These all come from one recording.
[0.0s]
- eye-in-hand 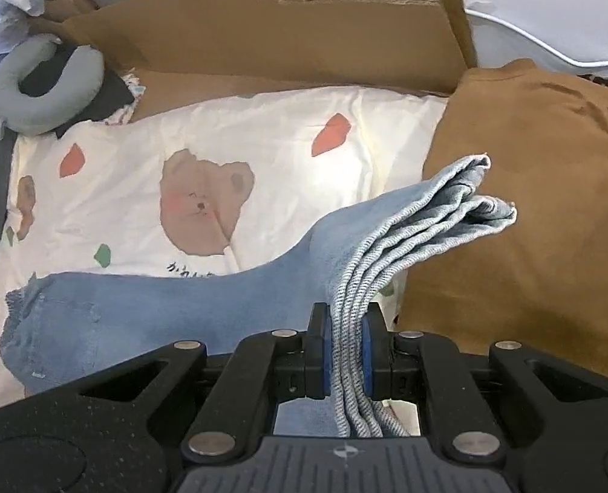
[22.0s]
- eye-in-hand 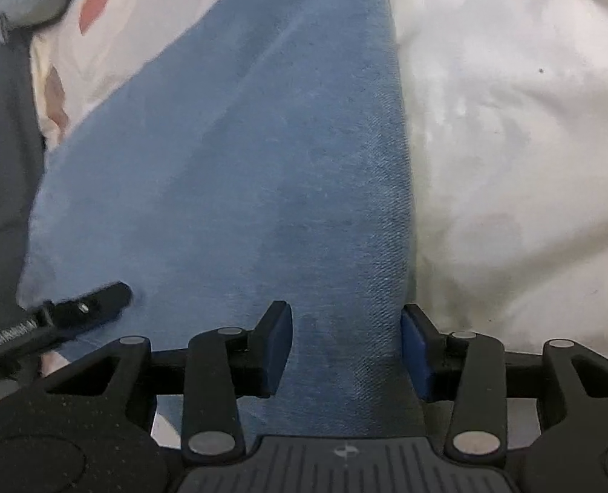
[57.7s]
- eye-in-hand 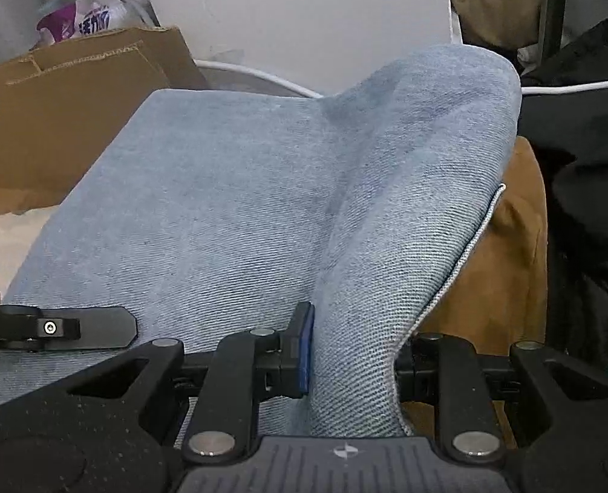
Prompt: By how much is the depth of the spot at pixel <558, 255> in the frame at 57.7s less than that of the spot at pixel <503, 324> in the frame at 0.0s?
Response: 0.111 meters

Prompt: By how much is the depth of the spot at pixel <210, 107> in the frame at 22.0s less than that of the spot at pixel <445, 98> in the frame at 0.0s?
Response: 0.343 meters

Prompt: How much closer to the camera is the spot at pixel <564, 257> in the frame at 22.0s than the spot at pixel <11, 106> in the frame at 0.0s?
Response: 0.703 meters

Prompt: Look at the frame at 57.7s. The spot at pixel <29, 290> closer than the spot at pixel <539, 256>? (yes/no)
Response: yes

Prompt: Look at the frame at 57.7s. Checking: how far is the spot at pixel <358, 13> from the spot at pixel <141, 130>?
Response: approximately 0.190 meters

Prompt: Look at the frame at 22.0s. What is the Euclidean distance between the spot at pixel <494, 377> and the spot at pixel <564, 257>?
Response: approximately 0.073 meters

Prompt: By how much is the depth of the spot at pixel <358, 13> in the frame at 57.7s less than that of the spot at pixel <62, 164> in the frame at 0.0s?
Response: 0.554 meters

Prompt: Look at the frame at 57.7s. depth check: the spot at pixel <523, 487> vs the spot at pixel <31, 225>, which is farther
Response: the spot at pixel <31, 225>

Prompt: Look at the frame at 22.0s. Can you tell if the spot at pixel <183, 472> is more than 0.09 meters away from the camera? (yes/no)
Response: no

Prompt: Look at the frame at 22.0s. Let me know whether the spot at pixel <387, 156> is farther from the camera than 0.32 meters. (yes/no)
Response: no

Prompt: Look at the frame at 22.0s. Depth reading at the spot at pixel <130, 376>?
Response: approximately 0.077 meters

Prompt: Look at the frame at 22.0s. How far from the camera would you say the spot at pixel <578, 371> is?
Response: approximately 0.077 meters

